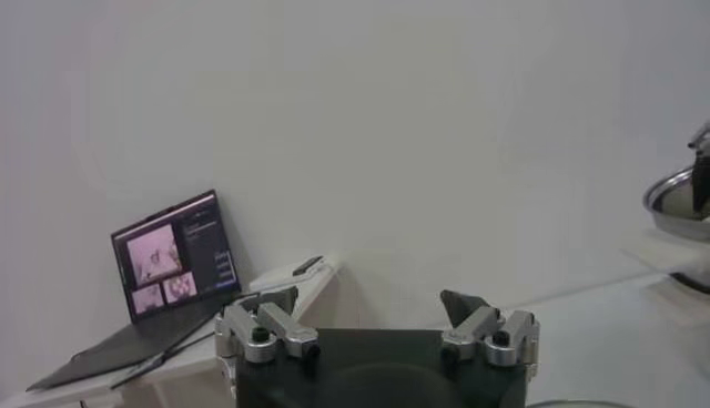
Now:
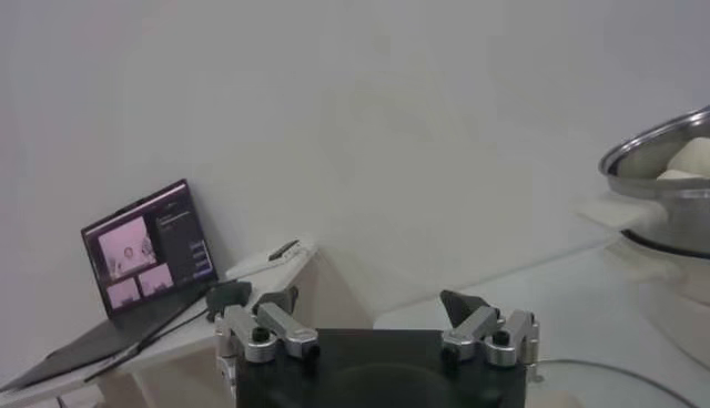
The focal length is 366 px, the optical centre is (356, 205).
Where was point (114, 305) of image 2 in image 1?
[138, 310]
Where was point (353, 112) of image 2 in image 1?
[383, 131]
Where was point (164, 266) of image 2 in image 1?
[189, 274]
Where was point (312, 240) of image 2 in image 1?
[336, 257]
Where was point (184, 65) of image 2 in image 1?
[220, 80]
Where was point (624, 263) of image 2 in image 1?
[670, 305]
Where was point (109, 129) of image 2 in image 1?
[144, 138]
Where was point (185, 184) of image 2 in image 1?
[214, 195]
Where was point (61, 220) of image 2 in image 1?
[93, 223]
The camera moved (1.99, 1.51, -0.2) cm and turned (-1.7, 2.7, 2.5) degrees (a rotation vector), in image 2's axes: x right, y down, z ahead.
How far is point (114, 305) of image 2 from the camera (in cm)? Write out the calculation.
In image 1: (138, 310)
Lens distortion: small
With the camera's turn undone = (138, 310) rotated by (1.7, -2.7, -2.5) degrees = (121, 311)
Parallax in x = 121 - 114 = 7 px, too small to triangulate
Estimated depth ≈ 91.8 cm
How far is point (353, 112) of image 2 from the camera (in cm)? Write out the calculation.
In image 1: (383, 131)
Lens distortion: small
With the camera's turn undone = (383, 131) rotated by (1.7, -2.7, -2.5) degrees = (362, 119)
Parallax in x = 362 - 353 = 9 px, too small to triangulate
Estimated depth ≈ 73.4 cm
